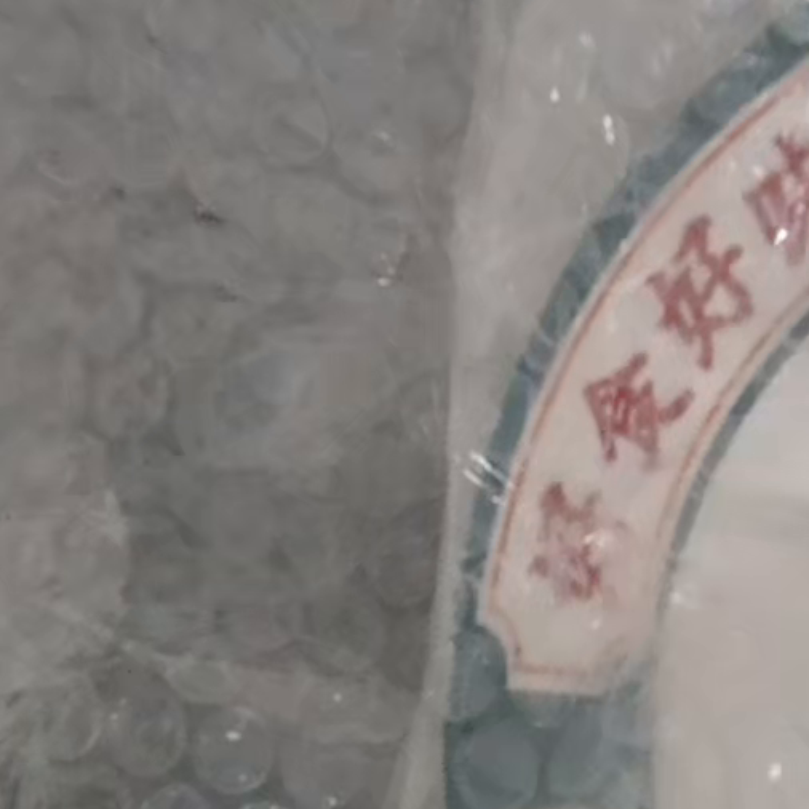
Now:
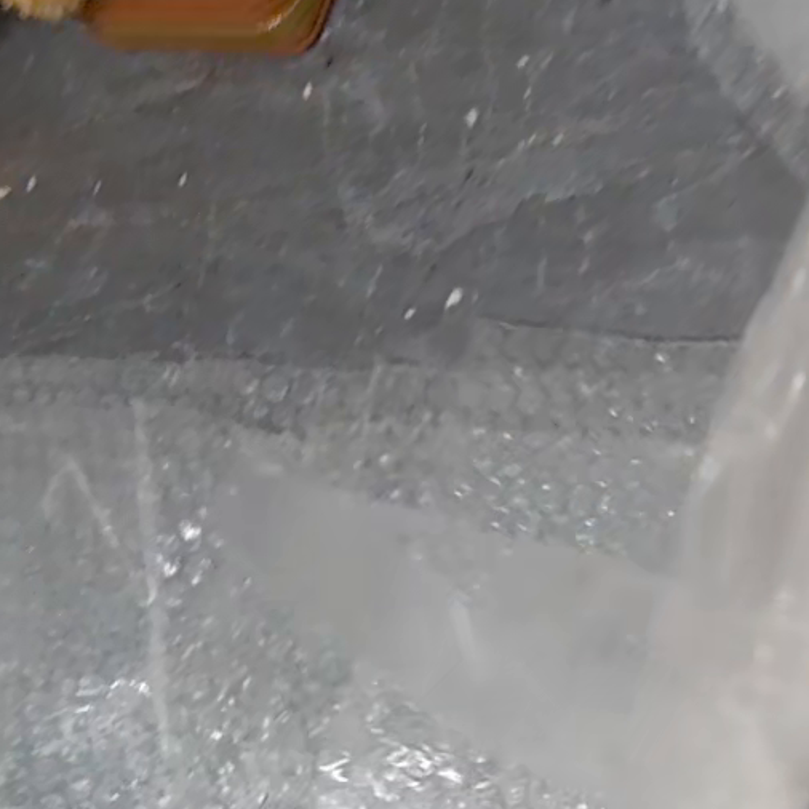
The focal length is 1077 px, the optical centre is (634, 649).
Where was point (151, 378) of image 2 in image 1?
out of view
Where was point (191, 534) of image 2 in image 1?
out of view
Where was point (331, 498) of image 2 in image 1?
out of view
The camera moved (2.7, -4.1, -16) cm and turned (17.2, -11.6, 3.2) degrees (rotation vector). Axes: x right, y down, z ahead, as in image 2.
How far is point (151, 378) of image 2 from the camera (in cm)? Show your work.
In image 1: out of view, so can't triangulate
Depth by eye ≈ 38.7 cm
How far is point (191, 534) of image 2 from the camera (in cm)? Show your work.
In image 1: out of view, so can't triangulate
Depth by eye ≈ 36.4 cm
